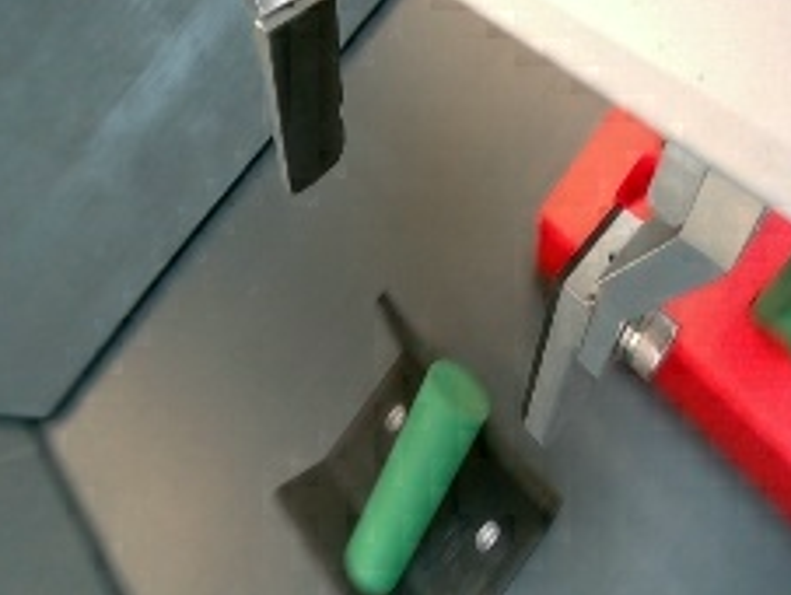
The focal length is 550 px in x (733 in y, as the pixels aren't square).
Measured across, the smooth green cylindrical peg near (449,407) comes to 3.0 cm.
